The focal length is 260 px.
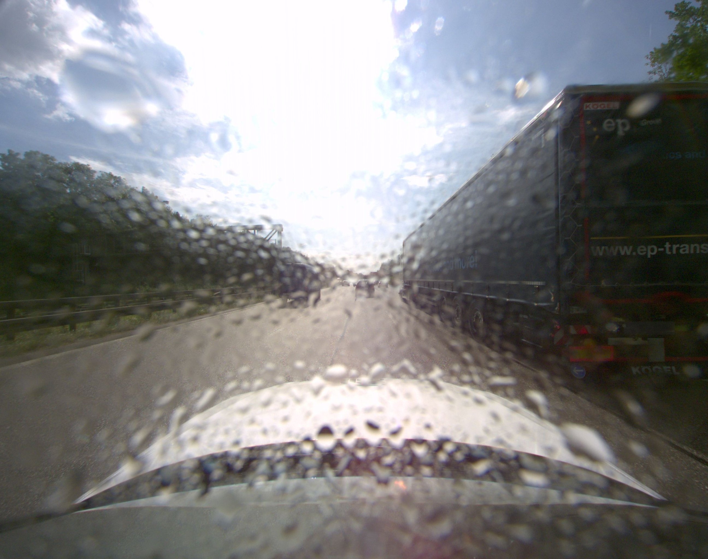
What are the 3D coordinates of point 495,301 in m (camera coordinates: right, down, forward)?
(2.82, 0.48, 5.49)

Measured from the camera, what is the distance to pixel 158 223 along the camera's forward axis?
148 feet

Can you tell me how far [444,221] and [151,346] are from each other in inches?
342

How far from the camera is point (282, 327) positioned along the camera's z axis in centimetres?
868

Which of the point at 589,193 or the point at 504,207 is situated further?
the point at 504,207

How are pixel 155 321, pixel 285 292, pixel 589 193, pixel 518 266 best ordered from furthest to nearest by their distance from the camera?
pixel 285 292 > pixel 155 321 > pixel 518 266 > pixel 589 193

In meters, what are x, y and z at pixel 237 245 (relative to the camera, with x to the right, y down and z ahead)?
(-14.13, -3.69, 30.84)

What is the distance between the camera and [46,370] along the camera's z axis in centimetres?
477

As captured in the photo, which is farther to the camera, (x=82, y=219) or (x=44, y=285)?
(x=82, y=219)

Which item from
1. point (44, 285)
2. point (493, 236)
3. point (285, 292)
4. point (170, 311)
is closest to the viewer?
point (493, 236)

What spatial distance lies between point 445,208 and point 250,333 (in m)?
7.11

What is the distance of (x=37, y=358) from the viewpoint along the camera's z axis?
576 cm

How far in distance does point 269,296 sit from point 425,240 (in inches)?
575

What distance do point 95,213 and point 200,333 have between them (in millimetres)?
35794

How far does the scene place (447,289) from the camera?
8.16 metres

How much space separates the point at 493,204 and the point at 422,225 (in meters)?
6.30

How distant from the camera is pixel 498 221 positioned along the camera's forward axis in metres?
5.21

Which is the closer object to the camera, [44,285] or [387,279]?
[44,285]

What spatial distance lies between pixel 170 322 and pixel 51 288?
30719 mm

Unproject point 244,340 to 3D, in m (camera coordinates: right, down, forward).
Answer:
(-3.02, 1.63, 6.97)

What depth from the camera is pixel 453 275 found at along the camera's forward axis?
771cm

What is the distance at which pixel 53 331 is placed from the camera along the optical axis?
7.41 m

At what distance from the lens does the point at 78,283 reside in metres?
31.0
